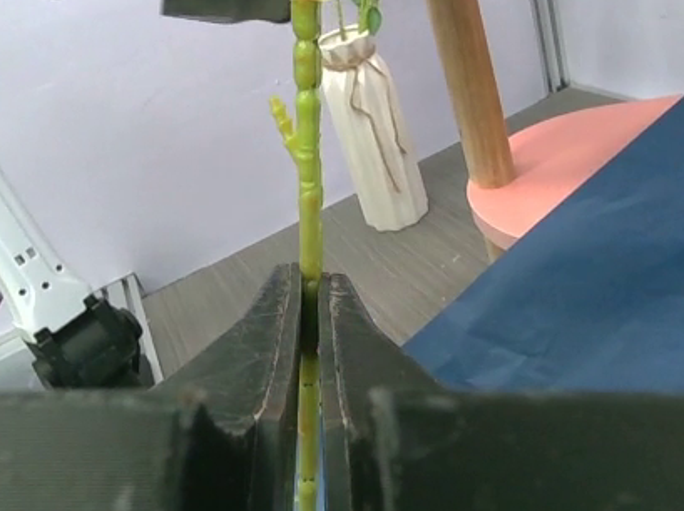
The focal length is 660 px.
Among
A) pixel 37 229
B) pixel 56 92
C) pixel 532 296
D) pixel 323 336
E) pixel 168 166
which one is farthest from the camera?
pixel 168 166

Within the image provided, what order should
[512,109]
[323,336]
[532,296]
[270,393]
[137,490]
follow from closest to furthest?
[137,490]
[270,393]
[323,336]
[532,296]
[512,109]

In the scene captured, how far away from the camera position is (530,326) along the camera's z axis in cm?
38.1

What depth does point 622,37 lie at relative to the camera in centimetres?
89.1

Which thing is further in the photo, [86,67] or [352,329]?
[86,67]

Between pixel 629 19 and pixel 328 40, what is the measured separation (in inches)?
17.11

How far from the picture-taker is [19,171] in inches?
31.35

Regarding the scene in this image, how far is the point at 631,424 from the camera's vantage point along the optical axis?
35 mm

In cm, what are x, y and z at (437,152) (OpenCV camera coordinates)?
(13.6, -14.8, 93.8)

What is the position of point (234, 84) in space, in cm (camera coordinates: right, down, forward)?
(-14.4, -23.0, 85.9)

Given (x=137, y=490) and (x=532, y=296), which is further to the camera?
(x=532, y=296)

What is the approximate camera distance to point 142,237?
0.894m

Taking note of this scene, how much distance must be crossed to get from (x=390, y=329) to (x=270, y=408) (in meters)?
0.588

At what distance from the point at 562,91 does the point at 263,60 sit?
462mm

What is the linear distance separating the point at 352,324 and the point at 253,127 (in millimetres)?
818

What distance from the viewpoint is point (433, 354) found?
0.418 meters

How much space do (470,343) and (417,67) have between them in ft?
2.116

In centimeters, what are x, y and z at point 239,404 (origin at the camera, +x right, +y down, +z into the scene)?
(-1.1, 1.6, 7.4)

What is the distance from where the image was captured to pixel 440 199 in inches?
32.59

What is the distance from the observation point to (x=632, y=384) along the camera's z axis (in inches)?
14.58

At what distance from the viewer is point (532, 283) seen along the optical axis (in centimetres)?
37.0

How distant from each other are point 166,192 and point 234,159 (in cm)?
10.4
